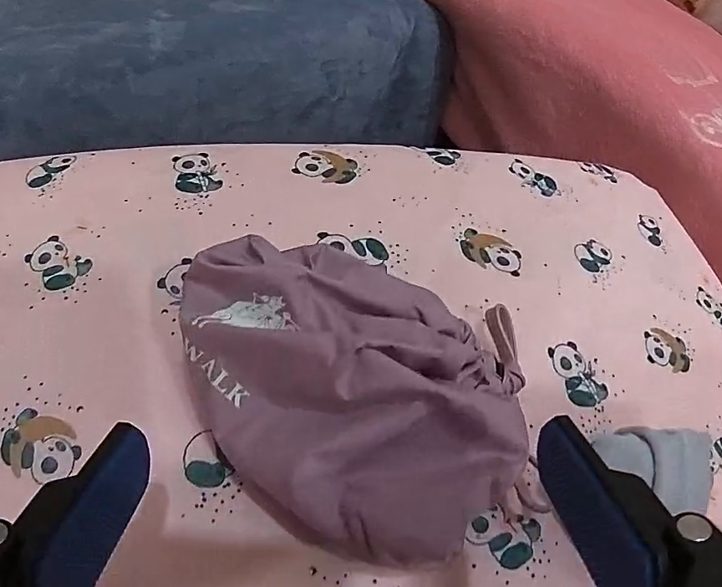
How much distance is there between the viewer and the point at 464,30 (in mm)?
505

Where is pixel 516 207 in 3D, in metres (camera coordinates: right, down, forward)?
(0.092, -0.050, 0.292)

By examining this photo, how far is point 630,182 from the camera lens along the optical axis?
35.2cm

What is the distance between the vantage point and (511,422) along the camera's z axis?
0.457 ft

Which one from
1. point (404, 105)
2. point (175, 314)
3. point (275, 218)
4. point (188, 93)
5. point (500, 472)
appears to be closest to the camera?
point (500, 472)

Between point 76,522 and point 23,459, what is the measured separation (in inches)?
4.08

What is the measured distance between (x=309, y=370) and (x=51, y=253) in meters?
0.15

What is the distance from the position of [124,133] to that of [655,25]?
0.66 meters

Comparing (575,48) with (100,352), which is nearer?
(100,352)

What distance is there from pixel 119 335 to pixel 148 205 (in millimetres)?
76

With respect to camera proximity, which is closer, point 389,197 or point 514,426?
point 514,426

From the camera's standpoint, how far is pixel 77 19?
0.37 metres

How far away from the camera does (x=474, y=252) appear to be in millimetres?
259

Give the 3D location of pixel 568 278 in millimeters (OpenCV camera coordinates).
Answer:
(112, -8, 263)

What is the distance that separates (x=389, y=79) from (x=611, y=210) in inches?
11.94

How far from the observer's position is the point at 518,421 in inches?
5.56

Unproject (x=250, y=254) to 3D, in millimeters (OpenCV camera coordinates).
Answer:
(-34, -12, 154)

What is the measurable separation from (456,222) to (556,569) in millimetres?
179

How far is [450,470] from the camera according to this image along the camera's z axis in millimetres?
130

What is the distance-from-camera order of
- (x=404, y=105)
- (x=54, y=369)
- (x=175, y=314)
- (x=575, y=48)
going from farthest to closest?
(x=404, y=105)
(x=575, y=48)
(x=175, y=314)
(x=54, y=369)

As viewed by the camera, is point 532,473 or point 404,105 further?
point 404,105

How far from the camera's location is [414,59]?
530 mm

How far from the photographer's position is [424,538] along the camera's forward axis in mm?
118
